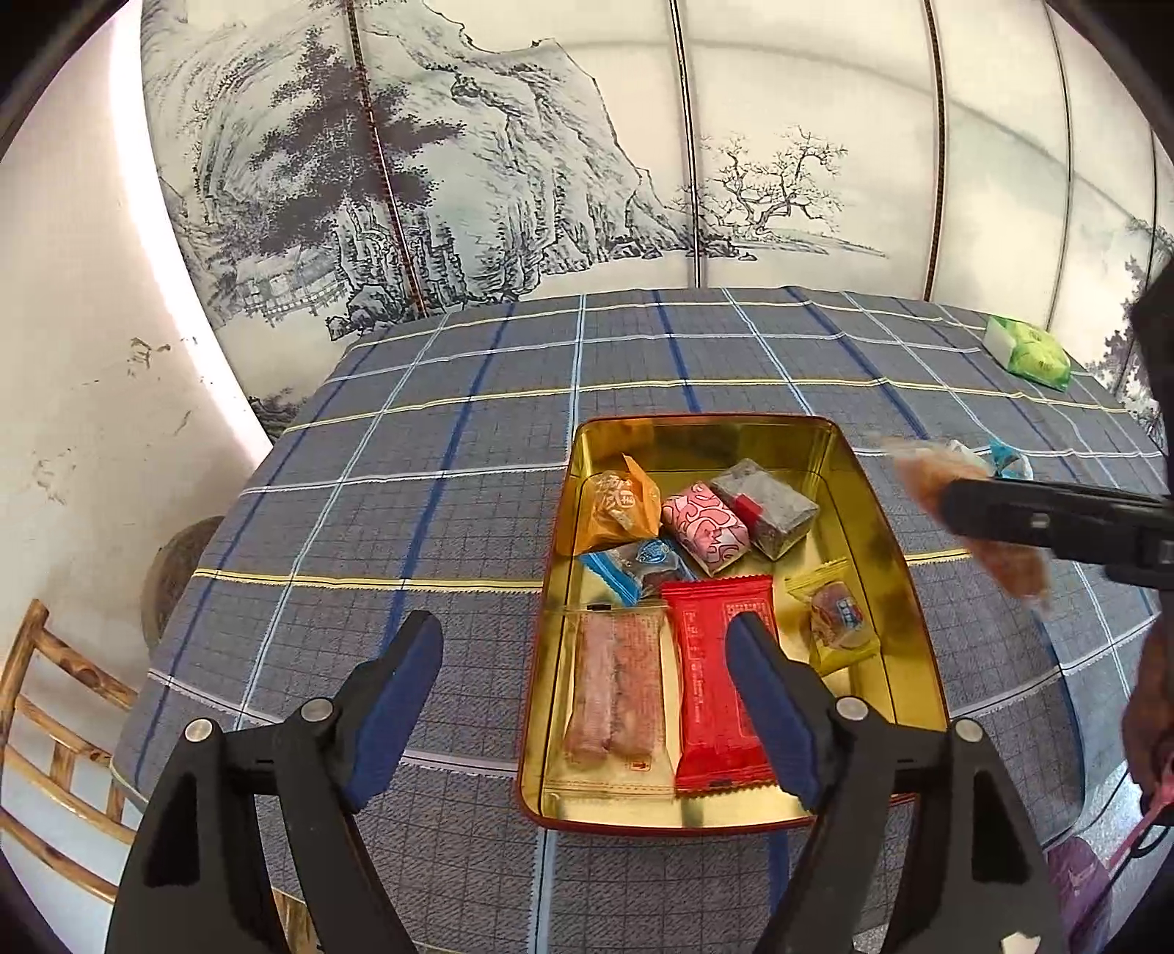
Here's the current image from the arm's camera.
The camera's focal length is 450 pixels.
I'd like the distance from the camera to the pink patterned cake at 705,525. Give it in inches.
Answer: I'd estimate 9.8 inches.
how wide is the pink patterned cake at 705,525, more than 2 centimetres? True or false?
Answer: true
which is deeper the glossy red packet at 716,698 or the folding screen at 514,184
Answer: The folding screen is the more distant one.
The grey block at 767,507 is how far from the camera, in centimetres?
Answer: The grey block at 767,507 sits about 25.1 centimetres away.
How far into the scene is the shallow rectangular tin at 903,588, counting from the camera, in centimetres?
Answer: It's 17.9 centimetres away.
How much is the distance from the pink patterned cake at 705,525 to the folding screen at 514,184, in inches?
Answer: Looks like 25.6 inches.
